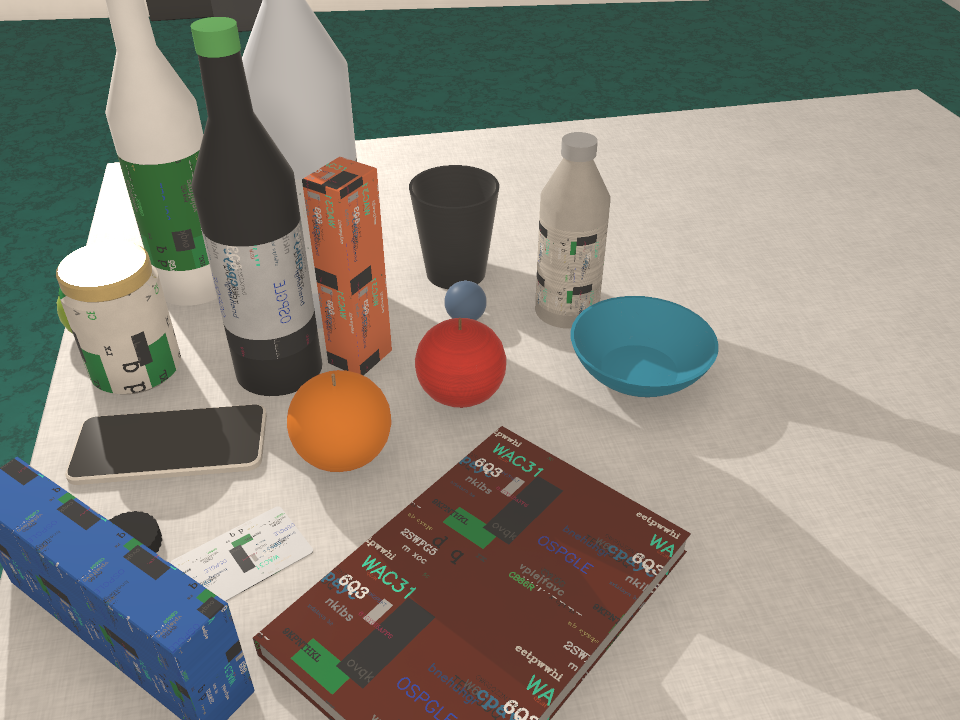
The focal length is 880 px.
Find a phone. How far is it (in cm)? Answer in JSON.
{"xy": [168, 444], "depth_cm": 69.5}
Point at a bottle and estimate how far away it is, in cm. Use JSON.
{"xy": [572, 234], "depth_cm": 75.9}
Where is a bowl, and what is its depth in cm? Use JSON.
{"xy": [643, 345], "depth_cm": 79.7}
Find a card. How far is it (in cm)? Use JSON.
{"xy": [245, 554], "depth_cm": 62.0}
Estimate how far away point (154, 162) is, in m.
0.757
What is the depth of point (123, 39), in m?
0.712
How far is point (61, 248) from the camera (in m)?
2.225
